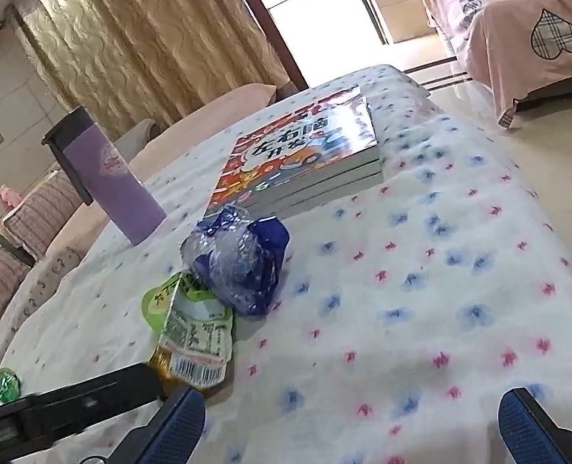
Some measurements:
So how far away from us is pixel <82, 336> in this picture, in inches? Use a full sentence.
The distance between the lens and pixel <82, 336> is 14.3 in.
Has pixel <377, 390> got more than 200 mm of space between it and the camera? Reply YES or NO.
NO.
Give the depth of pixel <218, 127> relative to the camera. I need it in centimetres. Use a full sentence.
In this image, the depth of pixel <218, 127> is roughly 159.4 cm.
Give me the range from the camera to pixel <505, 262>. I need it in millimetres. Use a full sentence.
In this image, the depth of pixel <505, 262> is roughly 156 mm.
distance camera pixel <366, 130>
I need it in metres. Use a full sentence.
The z-distance from the camera to pixel <366, 130> is 0.292 m.
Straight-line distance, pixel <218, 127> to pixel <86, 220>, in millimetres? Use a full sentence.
The 3D distance between pixel <218, 127> and pixel <86, 220> comes to 856 mm.
